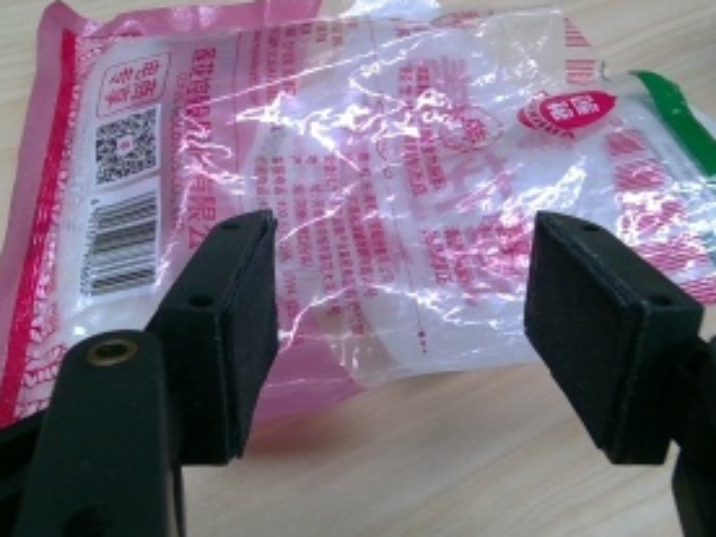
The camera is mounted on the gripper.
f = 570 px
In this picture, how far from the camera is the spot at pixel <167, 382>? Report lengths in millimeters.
71 mm.
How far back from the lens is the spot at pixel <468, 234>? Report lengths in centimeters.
Somewhere near 16 cm.
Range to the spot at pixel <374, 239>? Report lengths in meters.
Estimated at 0.16 m.
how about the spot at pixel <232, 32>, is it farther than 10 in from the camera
No
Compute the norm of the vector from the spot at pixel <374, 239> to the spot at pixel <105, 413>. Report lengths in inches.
About 4 in apart.
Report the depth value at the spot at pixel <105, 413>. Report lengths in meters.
The depth is 0.06 m.
